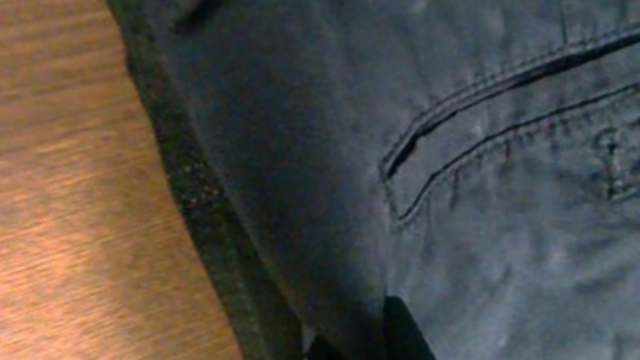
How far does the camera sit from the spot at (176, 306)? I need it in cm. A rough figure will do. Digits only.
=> 15
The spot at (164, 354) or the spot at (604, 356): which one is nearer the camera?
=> spot at (164, 354)
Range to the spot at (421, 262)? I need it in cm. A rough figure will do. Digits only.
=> 17
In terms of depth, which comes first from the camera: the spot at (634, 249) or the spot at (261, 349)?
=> spot at (261, 349)
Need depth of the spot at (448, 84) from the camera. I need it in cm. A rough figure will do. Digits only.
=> 16
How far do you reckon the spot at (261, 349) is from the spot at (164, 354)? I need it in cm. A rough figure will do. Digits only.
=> 3
